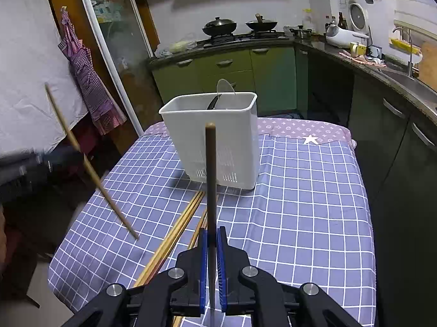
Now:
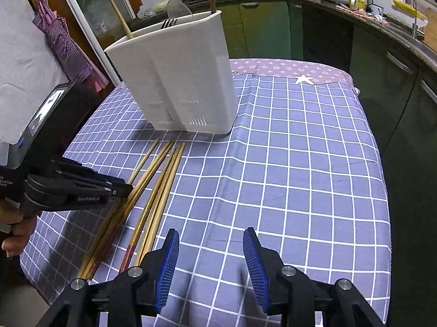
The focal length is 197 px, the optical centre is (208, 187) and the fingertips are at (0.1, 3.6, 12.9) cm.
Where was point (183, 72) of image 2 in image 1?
[226, 143]
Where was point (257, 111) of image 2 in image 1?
[274, 170]
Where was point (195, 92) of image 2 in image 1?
[232, 158]
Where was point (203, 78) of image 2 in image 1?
[239, 148]
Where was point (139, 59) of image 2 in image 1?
[191, 127]
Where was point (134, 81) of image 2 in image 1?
[183, 143]
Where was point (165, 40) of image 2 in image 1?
[216, 118]
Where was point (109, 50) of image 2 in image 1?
[163, 113]
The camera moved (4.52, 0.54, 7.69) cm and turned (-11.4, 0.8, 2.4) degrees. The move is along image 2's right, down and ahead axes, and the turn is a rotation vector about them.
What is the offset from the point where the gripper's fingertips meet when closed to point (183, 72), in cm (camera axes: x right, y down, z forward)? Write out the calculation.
In image 1: (226, 143)
Lens distortion: too large to triangulate
Depth: about 18.5 cm
Right of the camera: about -2.7 cm
Down from the camera: about -12.4 cm
Offset = (right, down, depth) - fingertips = (-2.7, -12.4, 18.5) - (0.1, 3.6, 12.9) = (-2.8, -16.0, 5.6) cm
Between the fingers? no
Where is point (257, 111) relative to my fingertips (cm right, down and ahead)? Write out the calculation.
In image 1: (274, 170)
Lens distortion: too large to triangulate
Depth: about 27.3 cm
Right of the camera: about 7.4 cm
Down from the camera: about -11.5 cm
Offset = (right, down, depth) - fingertips = (7.4, -11.5, 27.3) - (0.1, 3.6, 12.9) = (7.3, -15.1, 14.4) cm
Between the fingers? no
